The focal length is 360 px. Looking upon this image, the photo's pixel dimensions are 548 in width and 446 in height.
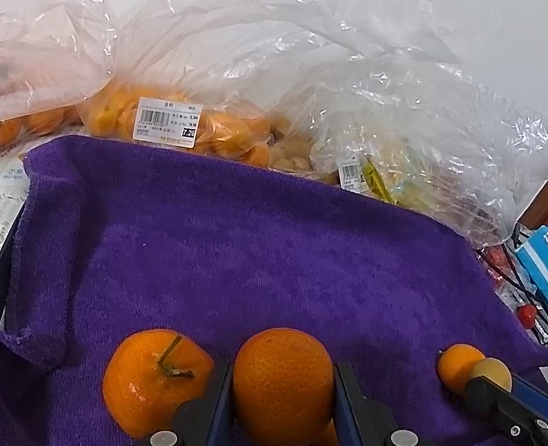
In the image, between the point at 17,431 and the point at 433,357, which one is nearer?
the point at 17,431

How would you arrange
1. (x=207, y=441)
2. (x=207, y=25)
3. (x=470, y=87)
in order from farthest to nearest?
(x=470, y=87)
(x=207, y=25)
(x=207, y=441)

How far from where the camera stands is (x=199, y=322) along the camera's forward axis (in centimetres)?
16.7

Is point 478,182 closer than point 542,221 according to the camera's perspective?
Yes

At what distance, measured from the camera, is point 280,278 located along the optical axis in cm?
21.6

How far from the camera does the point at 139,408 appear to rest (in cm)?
9.5

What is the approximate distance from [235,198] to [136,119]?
11.6cm

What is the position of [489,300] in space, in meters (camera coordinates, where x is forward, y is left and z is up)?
(0.246, -0.175, -0.056)

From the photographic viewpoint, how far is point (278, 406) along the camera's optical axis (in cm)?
9.1

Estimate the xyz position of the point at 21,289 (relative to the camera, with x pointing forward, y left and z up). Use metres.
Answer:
(0.125, 0.110, -0.024)

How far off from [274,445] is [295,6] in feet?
0.521

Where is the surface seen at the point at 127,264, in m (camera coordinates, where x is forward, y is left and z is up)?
(0.179, 0.079, -0.020)

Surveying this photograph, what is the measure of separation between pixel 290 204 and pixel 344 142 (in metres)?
0.072

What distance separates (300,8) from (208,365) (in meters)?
0.141

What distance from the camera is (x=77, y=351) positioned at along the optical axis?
13.0cm

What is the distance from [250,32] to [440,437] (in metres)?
0.277

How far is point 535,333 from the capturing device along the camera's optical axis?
0.983ft

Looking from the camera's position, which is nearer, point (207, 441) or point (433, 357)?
point (207, 441)

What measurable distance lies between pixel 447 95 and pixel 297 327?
18.7 centimetres

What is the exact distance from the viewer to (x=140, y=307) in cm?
16.2

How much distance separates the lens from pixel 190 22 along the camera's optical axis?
0.163 metres

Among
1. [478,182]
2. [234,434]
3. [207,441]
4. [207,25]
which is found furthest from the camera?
[478,182]

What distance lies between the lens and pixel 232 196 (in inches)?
9.55
